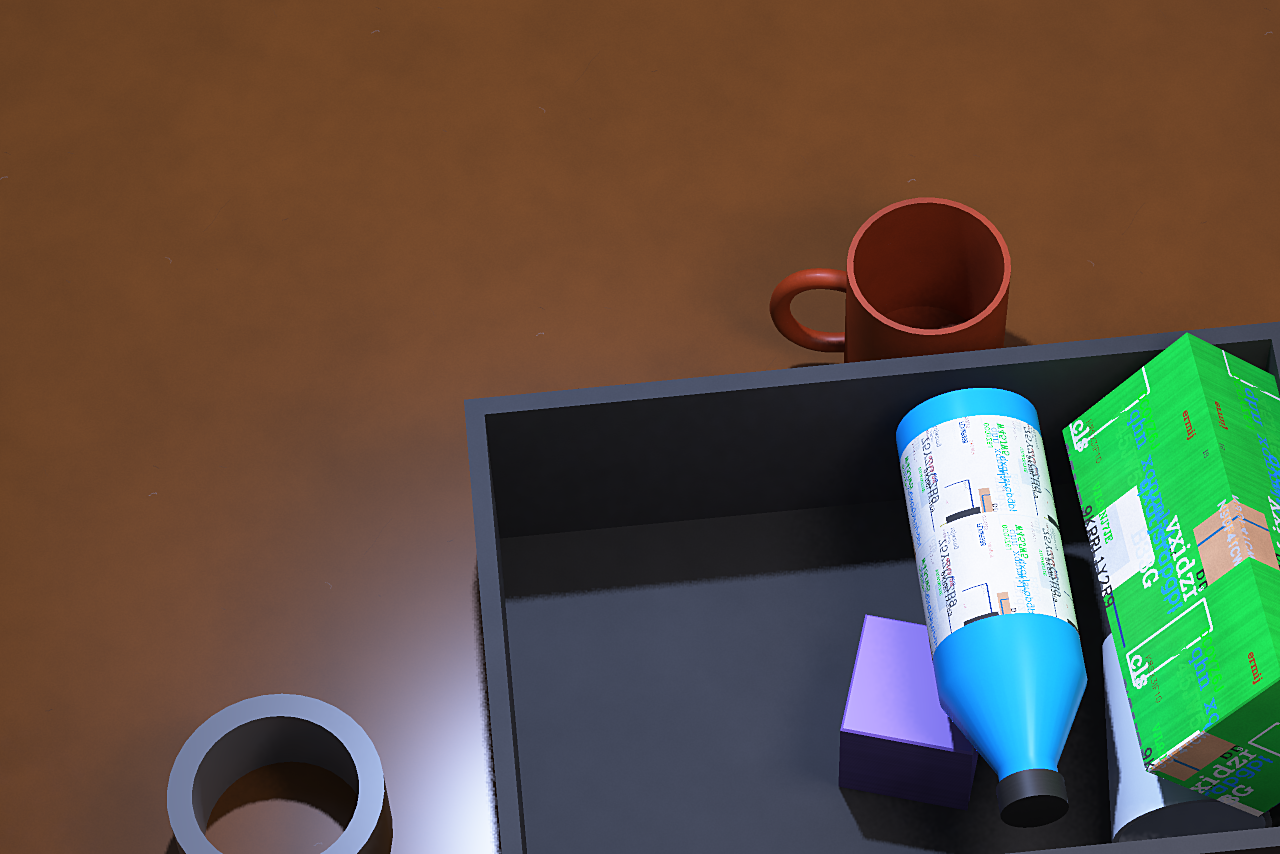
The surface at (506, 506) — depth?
Approximately 6 ft.

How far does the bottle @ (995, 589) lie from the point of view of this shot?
Approximately 6 ft.

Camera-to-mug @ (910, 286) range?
Approximately 6 ft.

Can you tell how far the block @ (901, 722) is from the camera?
Approximately 6 ft.

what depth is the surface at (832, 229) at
Approximately 7 ft.

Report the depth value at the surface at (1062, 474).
Approximately 6 ft.

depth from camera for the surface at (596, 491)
Approximately 6 ft.

